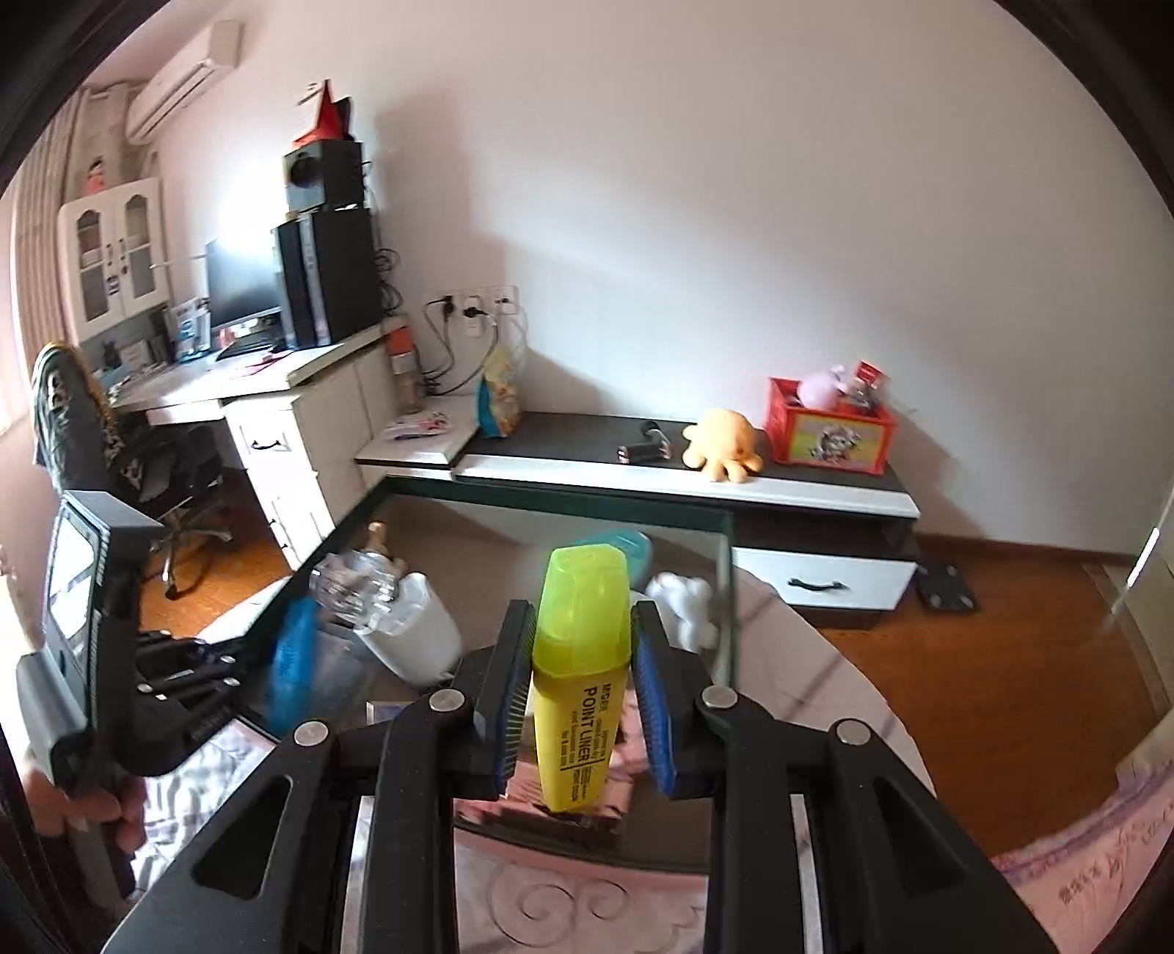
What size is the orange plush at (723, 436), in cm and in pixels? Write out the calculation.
True size ≈ 16.0 cm
Edges: (723, 409), (723, 479)
Size in pixels = 479 − 409 = 70 px
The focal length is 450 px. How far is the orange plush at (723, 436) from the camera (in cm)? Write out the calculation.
Distance from the camera = focal length × true size / size in pixels = 450 × 16.0 / 70 = 102.9 cm
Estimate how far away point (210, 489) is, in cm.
129.0
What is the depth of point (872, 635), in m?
1.05
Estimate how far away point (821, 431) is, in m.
0.99
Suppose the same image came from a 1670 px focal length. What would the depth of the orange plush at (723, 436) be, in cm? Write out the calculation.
Distance from the camera = focal length × true size / size in pixels = 1670 × 16.0 / 70 = 381.7 cm
